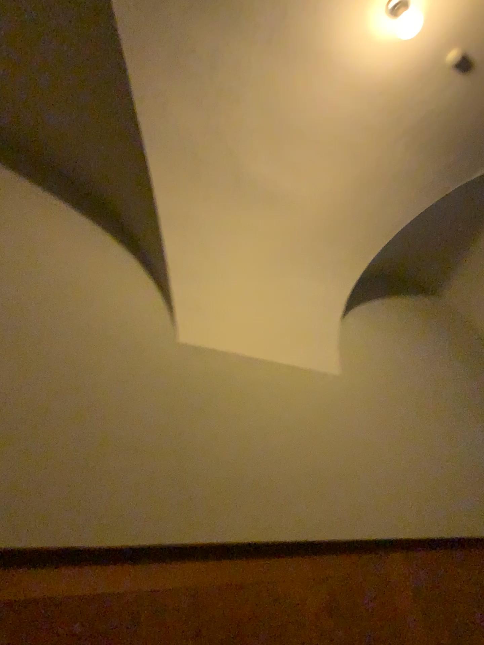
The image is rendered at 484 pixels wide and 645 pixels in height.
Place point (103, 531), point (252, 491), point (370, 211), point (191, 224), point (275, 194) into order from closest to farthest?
point (103, 531), point (252, 491), point (191, 224), point (275, 194), point (370, 211)

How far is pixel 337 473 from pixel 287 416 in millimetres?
461

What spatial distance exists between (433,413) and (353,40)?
2757 mm

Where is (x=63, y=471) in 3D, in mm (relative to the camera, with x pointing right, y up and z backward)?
(-760, -664, -2309)

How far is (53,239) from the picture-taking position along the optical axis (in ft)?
9.80

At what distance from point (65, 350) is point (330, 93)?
2216 millimetres

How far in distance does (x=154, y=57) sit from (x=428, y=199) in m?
2.36

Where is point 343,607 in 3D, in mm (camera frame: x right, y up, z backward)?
(513, -1467, -2719)

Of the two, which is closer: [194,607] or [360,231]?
[194,607]

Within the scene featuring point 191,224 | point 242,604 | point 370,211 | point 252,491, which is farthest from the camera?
point 370,211

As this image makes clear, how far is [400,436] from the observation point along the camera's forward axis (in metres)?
3.83

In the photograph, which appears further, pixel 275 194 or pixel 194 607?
pixel 275 194

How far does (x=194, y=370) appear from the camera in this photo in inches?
121

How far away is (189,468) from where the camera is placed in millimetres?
2686

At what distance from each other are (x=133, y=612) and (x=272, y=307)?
2042mm

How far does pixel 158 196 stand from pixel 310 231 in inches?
45.5

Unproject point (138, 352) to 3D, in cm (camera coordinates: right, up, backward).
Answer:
(-55, -20, -290)

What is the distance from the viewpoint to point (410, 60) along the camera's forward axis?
10.9 ft

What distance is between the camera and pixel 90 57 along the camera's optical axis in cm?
287

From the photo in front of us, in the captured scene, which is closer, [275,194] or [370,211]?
[275,194]

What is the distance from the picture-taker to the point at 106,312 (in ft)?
9.59

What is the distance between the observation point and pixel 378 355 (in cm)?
425

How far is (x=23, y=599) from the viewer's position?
195 cm
